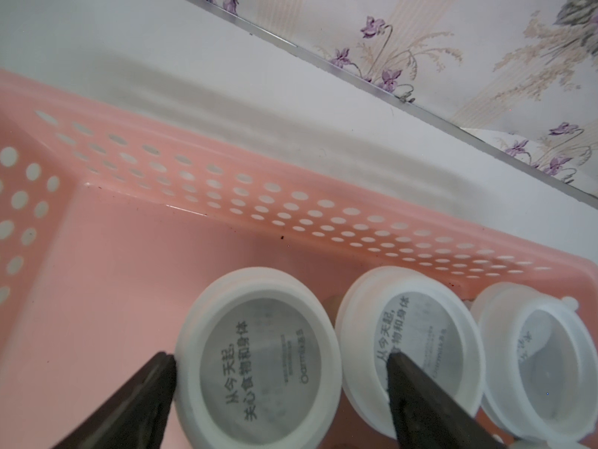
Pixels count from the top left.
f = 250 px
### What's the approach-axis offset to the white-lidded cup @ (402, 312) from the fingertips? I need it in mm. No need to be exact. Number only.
27

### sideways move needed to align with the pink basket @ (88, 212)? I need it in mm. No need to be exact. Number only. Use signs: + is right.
-123

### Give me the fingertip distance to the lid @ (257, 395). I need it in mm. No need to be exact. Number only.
11

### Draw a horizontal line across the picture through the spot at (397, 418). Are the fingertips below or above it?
Above.

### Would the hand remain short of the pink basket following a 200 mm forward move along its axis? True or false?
False.

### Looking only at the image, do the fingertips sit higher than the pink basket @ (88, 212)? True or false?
False.

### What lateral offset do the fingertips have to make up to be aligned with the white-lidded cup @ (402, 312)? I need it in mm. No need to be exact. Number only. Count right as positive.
60

